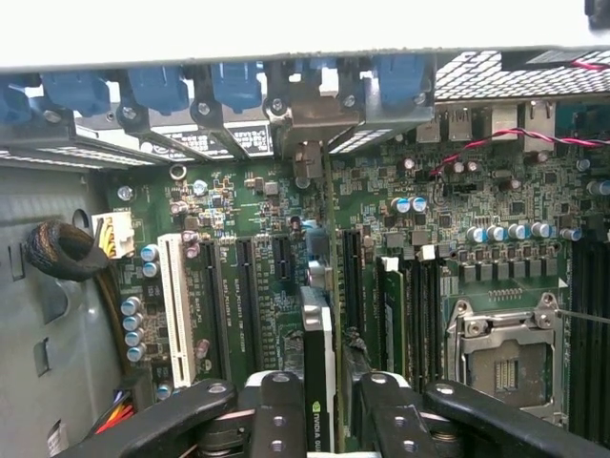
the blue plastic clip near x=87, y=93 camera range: 4 inches.
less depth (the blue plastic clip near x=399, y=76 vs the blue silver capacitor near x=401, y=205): The blue plastic clip.
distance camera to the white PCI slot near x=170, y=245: 8 inches.
